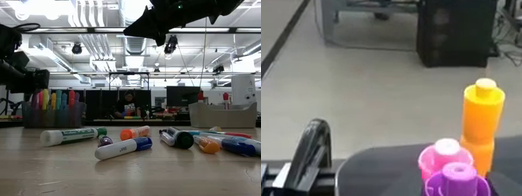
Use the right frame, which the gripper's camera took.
The depth of point (382, 34) is 3.16 m.
In this image, the depth of point (459, 4) is roughly 2.40 m.
Between point (361, 20) and point (328, 67), the lens is nearest to point (328, 67).
The distance between the lens and point (467, 44) is 2.54 m.
